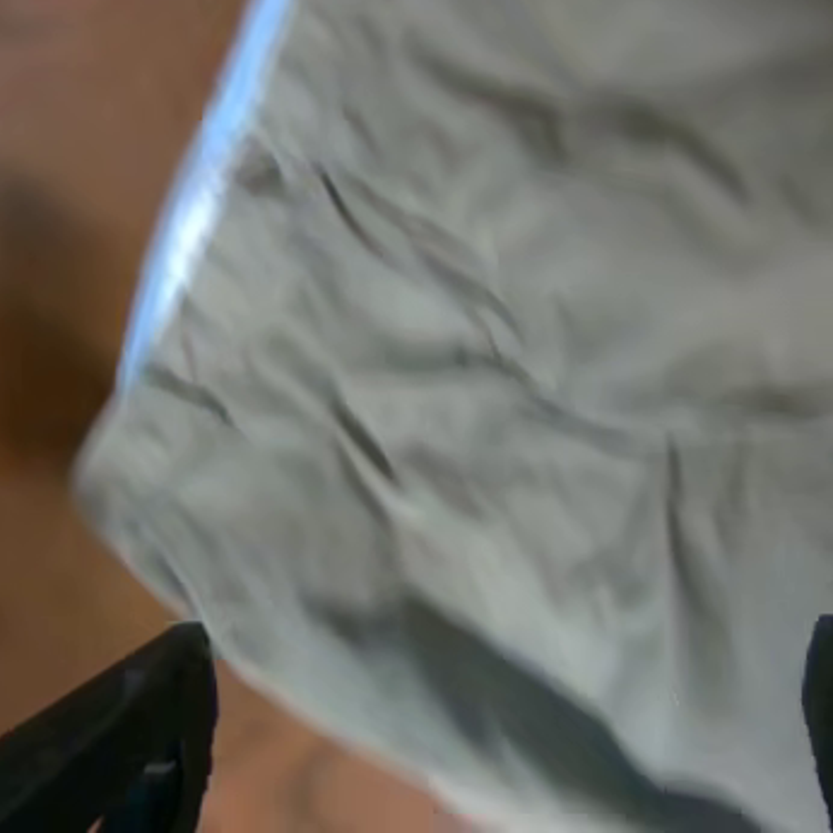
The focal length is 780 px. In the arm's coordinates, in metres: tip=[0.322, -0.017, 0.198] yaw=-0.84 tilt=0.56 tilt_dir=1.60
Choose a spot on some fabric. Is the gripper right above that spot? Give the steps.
Fabric: at (663, 364)
Going straight down, the gripper lands at: (755, 452)
Gap right in the picture ≈ -0.034 m
Gap up in the picture ≈ 0.031 m
Picture right, in the arm's axes = (cos(yaw), sin(yaw)) = (cos(-0.84), sin(-0.84)) = (0.667, -0.745)
Picture up, in the arm's axes = (-sin(yaw), cos(yaw)) = (0.745, 0.667)
Move = gap right × picture right + gap up × picture up = -0.034 × (0.667, -0.745) + 0.031 × (0.745, 0.667) = (0.000, 0.046) m
Goal = tip + move = (0.322, -0.017) + (0.000, 0.046) = (0.322, 0.029) m
Distance to move = √(0.000² + 0.046²) = 0.046 m
Lined up (within 0.02 m)? 0.046 ≥ 0.02, so no
